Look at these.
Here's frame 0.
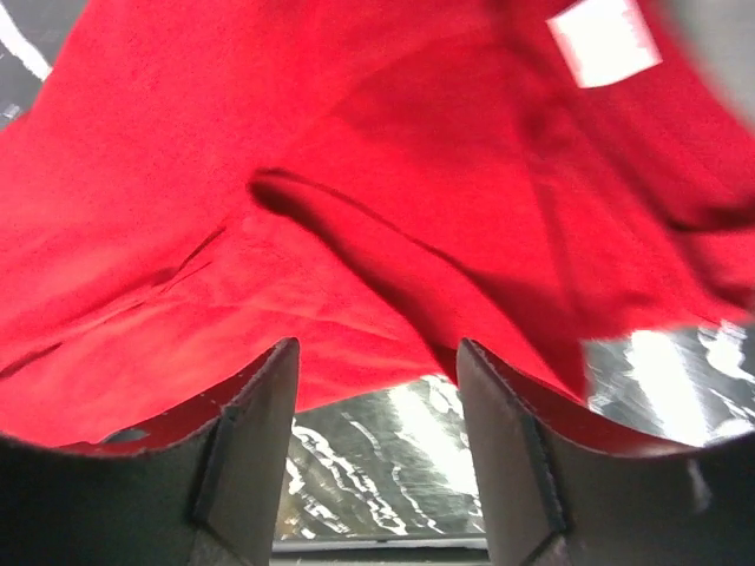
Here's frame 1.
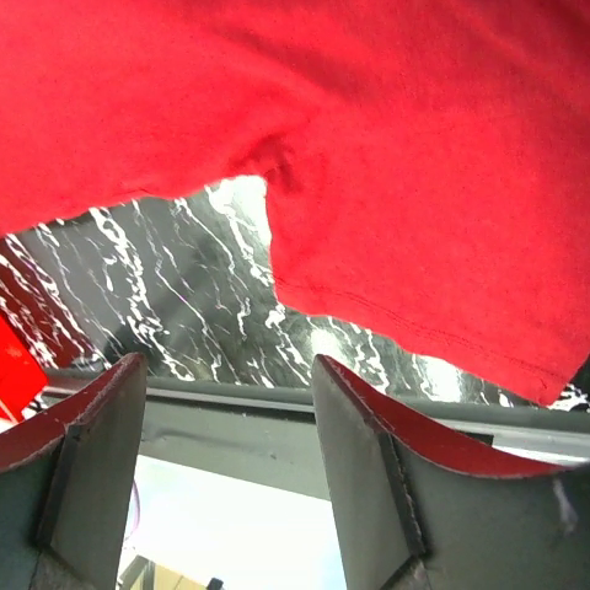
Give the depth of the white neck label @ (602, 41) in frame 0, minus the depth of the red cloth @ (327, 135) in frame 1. -10.9 cm
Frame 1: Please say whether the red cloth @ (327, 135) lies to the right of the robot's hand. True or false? True
